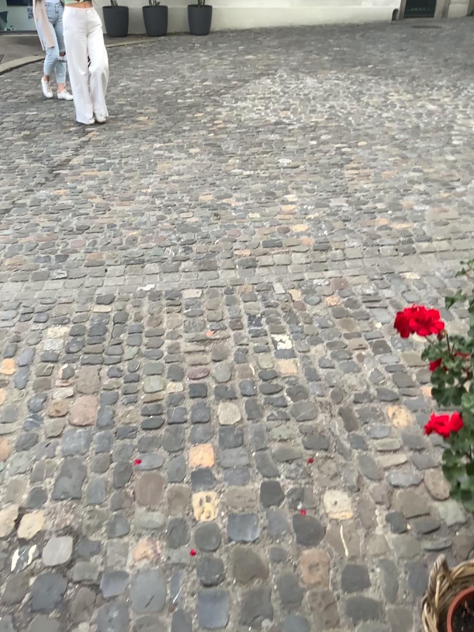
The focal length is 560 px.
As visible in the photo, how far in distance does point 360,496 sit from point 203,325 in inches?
46.4

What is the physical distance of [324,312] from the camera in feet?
9.06

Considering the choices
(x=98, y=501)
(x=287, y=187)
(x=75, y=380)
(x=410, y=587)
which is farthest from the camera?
(x=287, y=187)

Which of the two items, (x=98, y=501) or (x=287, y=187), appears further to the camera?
(x=287, y=187)

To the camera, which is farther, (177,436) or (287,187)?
(287,187)

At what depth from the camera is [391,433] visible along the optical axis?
2.05 meters

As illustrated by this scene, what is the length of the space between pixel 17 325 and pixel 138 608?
1655 mm

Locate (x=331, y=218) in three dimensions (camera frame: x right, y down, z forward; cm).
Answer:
(64, -65, 373)

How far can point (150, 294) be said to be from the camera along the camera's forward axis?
296 centimetres

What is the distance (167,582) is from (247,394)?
0.86m

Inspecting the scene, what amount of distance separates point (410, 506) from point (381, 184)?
9.82 ft

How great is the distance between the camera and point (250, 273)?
3131 millimetres

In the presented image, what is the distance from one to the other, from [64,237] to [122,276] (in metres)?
0.71

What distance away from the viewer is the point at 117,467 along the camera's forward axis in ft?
6.33

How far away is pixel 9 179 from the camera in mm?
4535

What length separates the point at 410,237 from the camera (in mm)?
3481

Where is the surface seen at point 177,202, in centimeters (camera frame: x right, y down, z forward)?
(-44, -82, 404)

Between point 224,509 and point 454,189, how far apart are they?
322 cm

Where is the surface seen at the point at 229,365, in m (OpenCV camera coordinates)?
(-0.03, 0.21, 2.42)

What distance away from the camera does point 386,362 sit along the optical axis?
2.43 metres

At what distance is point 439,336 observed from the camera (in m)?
1.03

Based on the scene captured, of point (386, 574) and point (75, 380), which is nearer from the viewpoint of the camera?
point (386, 574)

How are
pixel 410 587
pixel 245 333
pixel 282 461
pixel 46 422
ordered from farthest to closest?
pixel 245 333 → pixel 46 422 → pixel 282 461 → pixel 410 587
